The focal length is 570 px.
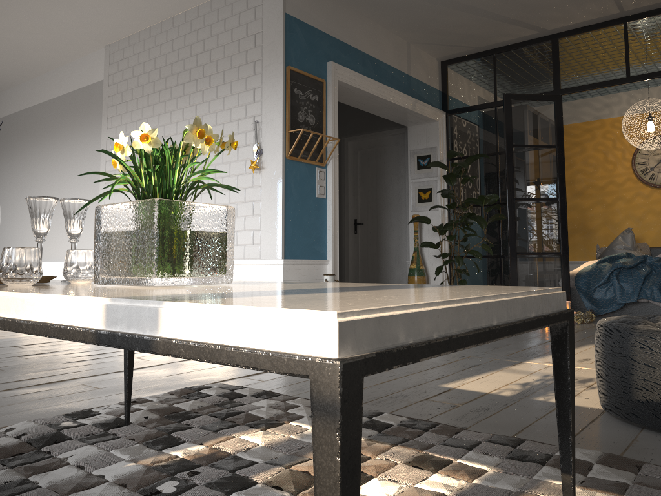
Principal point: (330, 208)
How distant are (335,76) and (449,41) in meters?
1.82

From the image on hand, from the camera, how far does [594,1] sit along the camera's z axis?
535cm

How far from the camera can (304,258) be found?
471cm

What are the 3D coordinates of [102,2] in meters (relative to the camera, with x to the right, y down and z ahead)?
(-2.13, -1.93, 5.34)

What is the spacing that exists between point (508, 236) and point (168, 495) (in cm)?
496

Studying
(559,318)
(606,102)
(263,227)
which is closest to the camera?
(559,318)

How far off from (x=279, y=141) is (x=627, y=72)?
11.7 ft

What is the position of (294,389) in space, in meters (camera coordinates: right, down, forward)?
(-0.16, 0.80, 2.54)

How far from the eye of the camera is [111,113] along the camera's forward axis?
6.20m

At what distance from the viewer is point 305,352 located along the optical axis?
0.55 m

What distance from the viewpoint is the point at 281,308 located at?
58 cm

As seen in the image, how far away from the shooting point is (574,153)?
8.43 metres

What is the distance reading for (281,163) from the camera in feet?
15.0

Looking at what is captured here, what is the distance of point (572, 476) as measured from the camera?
1034mm

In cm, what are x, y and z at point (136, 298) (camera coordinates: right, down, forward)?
(-26, 12, 77)

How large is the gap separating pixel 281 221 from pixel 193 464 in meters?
3.05

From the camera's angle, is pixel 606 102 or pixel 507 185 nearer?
pixel 507 185

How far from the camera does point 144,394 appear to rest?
2.45 meters

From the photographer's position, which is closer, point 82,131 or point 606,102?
point 82,131

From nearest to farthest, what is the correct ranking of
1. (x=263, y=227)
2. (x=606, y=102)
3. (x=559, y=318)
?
(x=559, y=318) → (x=263, y=227) → (x=606, y=102)

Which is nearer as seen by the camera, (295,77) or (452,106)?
(295,77)

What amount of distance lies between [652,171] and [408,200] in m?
3.45

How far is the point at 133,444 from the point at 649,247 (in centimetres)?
770
